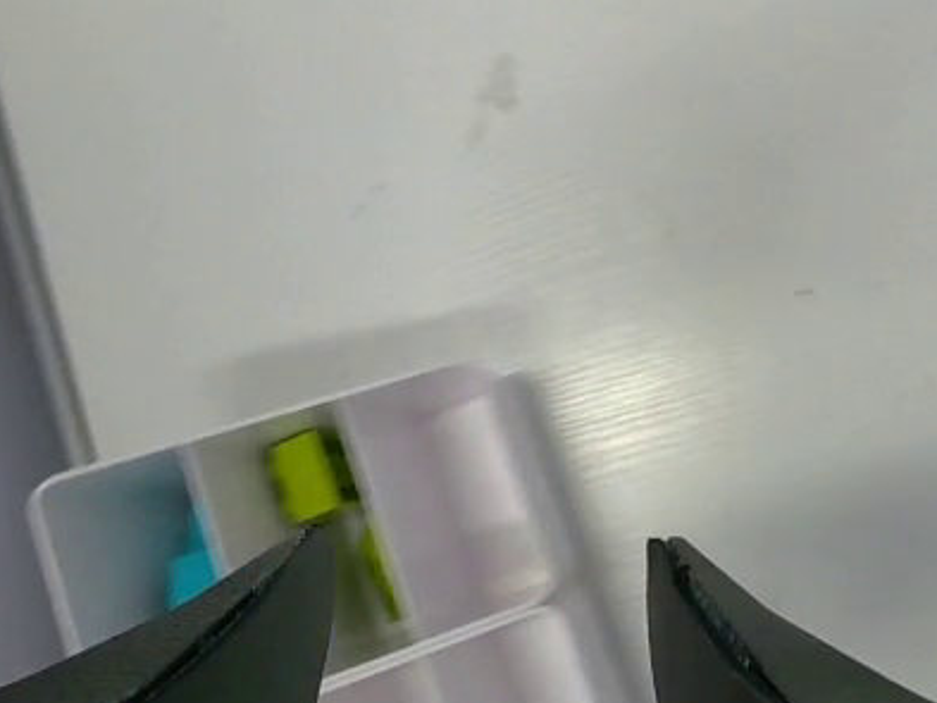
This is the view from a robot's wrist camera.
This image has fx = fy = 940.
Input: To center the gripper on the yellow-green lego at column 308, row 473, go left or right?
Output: Left
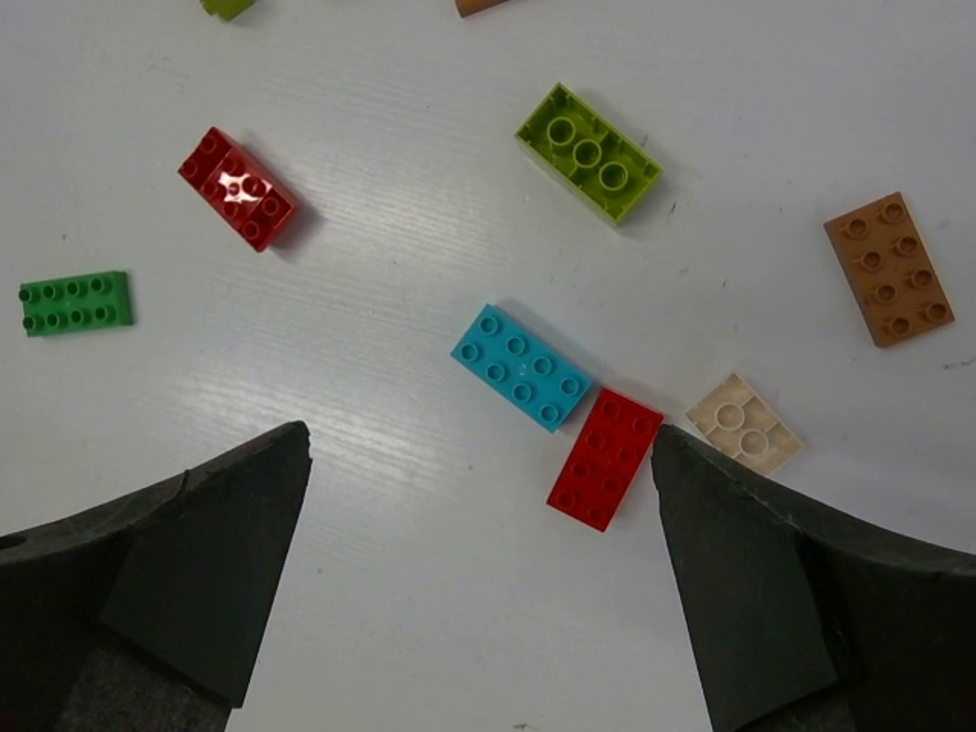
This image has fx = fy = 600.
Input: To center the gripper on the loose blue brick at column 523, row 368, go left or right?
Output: Right
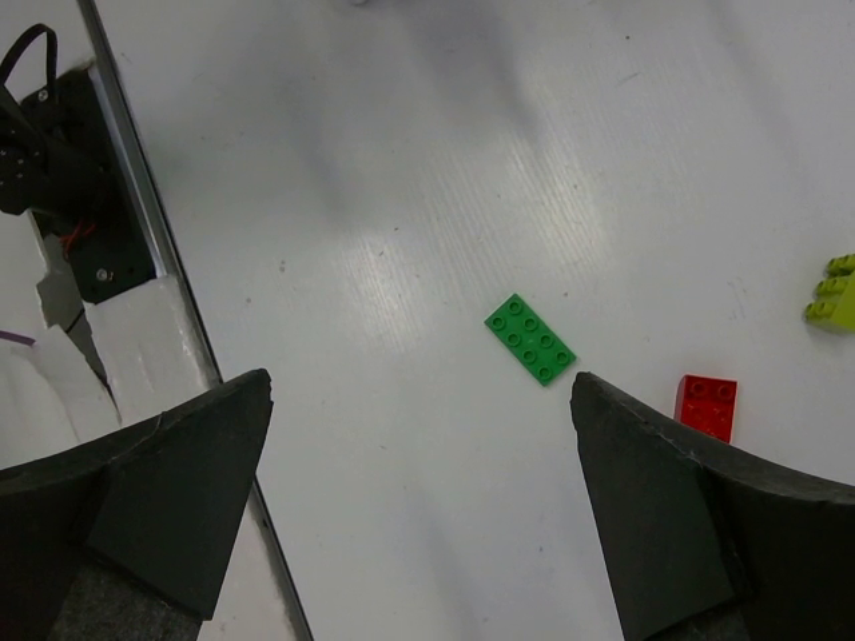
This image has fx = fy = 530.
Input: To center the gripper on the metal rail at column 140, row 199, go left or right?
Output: Left
